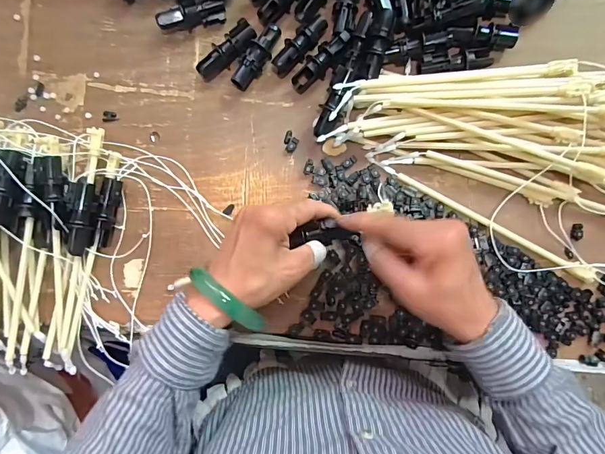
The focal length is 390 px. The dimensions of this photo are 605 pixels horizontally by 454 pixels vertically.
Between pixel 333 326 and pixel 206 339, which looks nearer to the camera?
pixel 206 339

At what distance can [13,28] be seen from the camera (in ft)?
1.285

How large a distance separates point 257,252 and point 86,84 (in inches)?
10.50

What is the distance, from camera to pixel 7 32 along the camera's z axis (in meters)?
0.393

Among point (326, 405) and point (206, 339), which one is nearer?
point (206, 339)

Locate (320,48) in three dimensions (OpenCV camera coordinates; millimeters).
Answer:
(17, -170, 371)

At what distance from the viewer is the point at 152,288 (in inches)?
14.90

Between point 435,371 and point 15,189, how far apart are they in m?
0.447

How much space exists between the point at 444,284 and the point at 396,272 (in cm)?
3.3

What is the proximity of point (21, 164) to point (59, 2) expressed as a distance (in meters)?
0.177

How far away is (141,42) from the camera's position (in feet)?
1.283

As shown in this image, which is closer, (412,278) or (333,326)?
(412,278)

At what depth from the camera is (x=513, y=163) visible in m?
0.370

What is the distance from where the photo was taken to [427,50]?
0.366m

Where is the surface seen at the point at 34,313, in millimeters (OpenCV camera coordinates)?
(-251, 81, 358)

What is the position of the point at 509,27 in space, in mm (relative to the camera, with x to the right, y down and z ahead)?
(192, -184, 362)

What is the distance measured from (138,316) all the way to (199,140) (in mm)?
182

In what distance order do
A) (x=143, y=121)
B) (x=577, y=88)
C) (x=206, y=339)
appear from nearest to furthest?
(x=206, y=339) → (x=577, y=88) → (x=143, y=121)

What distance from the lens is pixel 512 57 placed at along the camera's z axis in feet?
1.236

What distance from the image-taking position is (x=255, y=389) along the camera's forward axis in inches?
15.41

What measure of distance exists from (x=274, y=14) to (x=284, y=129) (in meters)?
0.113

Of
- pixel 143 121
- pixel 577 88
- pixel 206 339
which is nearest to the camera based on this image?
pixel 206 339

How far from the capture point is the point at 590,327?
1.187 ft
